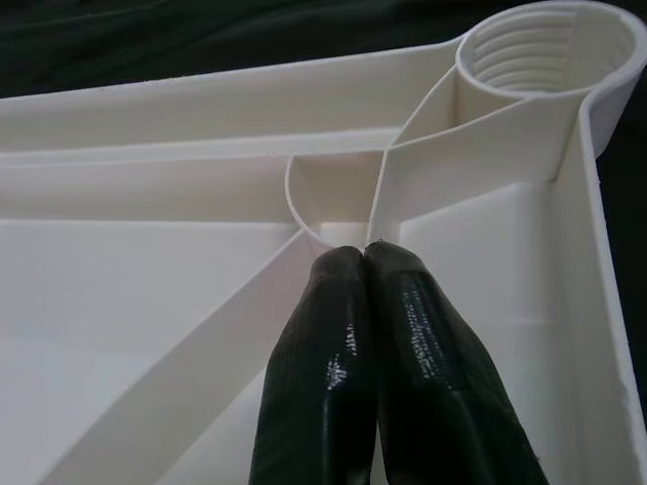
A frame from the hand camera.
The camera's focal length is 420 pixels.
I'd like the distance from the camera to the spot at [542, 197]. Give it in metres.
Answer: approx. 0.139 metres
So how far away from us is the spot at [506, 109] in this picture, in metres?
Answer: approx. 0.128 metres
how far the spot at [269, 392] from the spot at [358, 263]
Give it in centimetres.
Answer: approx. 3.0 centimetres
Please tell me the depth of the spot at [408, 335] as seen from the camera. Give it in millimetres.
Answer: approx. 64 millimetres
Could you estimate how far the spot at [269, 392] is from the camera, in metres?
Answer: approx. 0.064 metres
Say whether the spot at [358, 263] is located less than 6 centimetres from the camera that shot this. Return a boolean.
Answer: false
